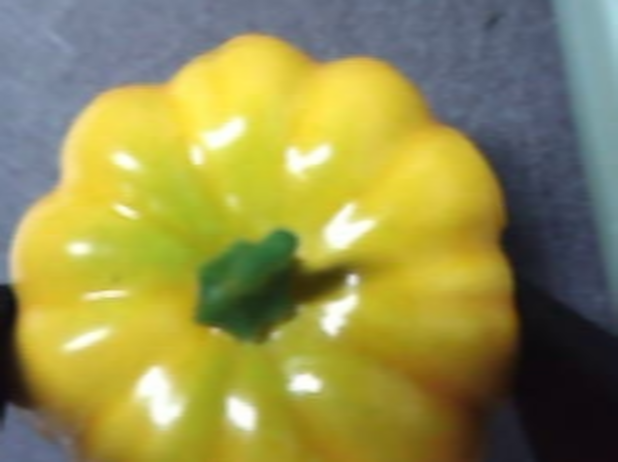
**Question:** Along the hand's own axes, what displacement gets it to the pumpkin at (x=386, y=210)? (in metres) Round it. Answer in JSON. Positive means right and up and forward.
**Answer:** {"right_m": 0.02, "up_m": 0.02, "forward_m": -0.01}

